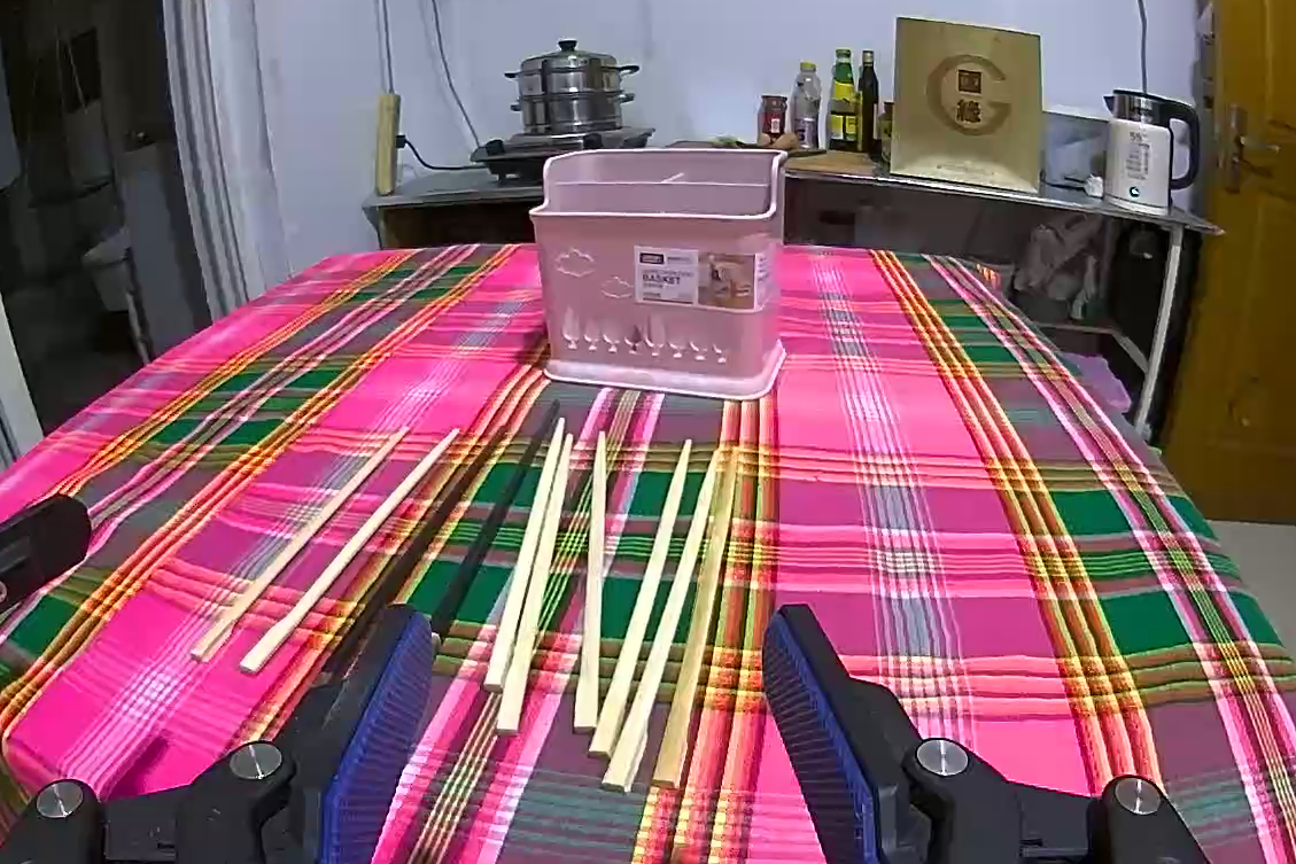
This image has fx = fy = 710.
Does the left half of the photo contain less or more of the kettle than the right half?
less
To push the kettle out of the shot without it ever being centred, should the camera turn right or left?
left
